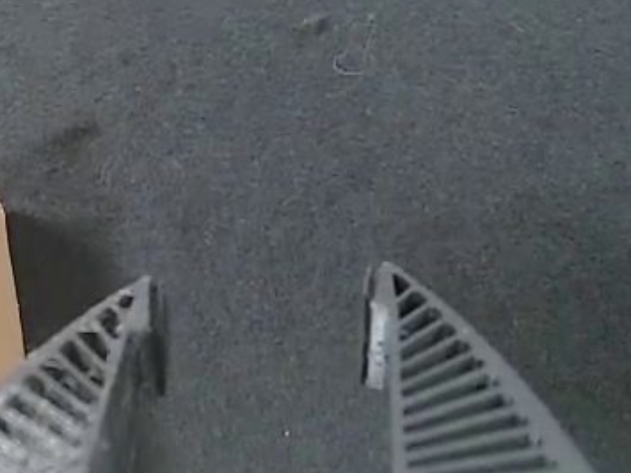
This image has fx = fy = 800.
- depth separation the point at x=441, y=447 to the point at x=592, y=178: 0.139 m.
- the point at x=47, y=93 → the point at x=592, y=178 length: 0.178 m.
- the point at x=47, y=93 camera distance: 0.272 m.
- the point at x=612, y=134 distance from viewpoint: 0.245 m.
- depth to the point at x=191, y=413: 0.221 m.
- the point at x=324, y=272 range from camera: 0.234 m.
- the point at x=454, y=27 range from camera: 0.268 m.
